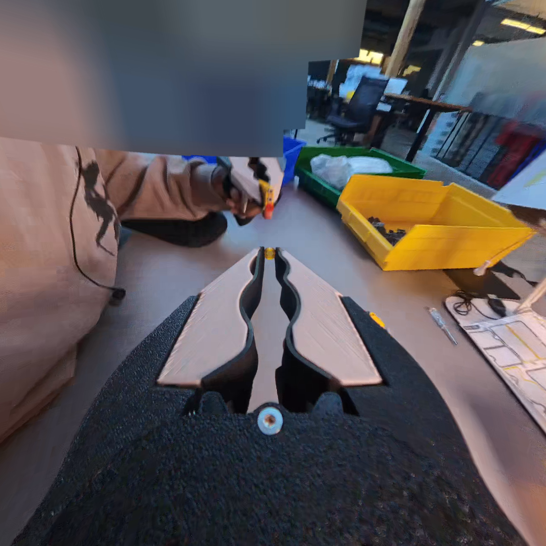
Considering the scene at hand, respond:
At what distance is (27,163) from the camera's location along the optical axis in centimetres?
18.0

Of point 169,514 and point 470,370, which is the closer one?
point 169,514

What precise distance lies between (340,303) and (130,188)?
1.283 ft

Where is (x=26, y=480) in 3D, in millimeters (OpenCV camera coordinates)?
(-173, 146, 161)

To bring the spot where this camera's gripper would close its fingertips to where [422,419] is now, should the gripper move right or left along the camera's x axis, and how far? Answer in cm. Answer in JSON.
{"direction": "right", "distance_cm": 3.6}

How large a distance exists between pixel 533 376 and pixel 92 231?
544 mm

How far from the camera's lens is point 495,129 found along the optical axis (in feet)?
12.903

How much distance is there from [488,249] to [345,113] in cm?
396.1

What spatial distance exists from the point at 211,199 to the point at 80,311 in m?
0.229

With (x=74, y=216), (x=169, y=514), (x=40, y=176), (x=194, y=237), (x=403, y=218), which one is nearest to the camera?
(x=169, y=514)

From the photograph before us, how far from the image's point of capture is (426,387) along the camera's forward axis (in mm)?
62

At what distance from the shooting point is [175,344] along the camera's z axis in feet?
0.242

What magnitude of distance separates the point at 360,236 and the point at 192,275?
315 millimetres

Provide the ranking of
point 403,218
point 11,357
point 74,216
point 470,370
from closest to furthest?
point 11,357, point 74,216, point 470,370, point 403,218

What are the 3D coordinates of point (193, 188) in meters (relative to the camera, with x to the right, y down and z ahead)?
(-0.126, -0.134, 0.362)

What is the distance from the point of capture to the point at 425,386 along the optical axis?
0.206 ft

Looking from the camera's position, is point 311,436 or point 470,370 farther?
point 470,370

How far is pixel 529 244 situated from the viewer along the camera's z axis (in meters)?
2.280

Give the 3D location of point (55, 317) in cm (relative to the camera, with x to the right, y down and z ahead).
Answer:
(-18.4, 3.8, 19.4)

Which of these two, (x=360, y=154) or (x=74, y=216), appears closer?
(x=74, y=216)

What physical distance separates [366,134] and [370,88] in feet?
2.655

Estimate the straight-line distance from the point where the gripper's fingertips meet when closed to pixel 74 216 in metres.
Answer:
0.215

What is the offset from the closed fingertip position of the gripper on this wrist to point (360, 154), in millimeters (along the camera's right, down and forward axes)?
(278, -365, 579)

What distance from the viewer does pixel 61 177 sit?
0.213 m

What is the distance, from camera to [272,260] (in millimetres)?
390

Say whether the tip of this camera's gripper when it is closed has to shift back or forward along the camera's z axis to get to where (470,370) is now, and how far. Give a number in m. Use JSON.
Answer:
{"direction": "forward", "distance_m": 0.131}

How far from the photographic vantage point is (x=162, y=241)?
38.6 cm
